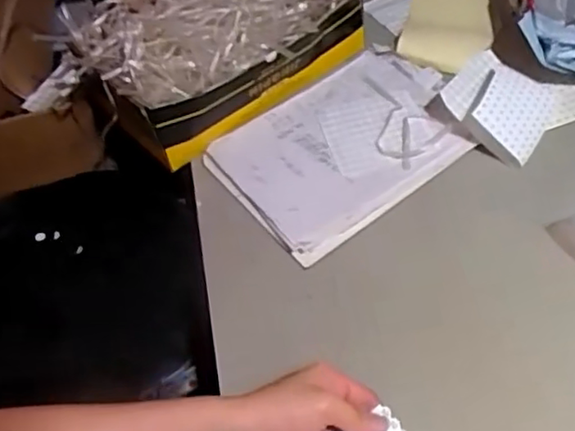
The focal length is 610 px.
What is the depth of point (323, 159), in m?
0.765
